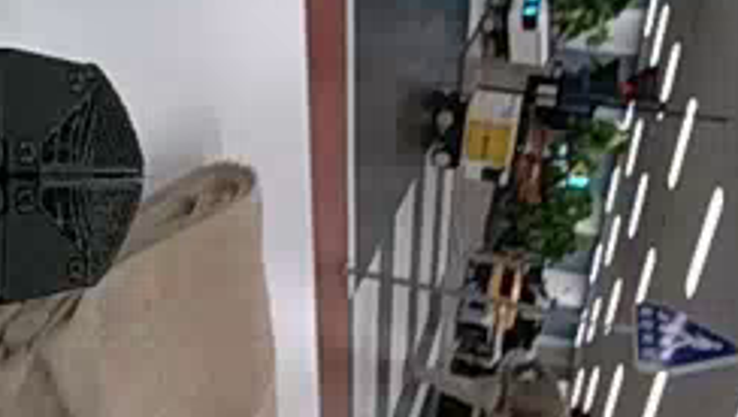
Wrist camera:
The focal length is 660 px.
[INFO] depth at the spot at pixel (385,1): 148.3 inches
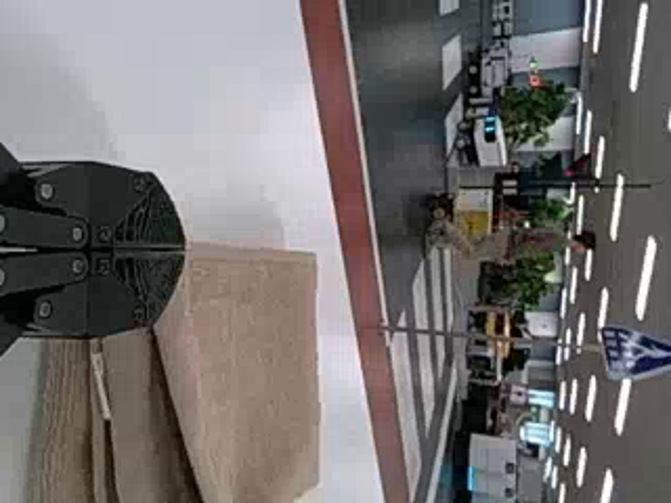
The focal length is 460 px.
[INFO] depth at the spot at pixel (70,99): 8.4 inches
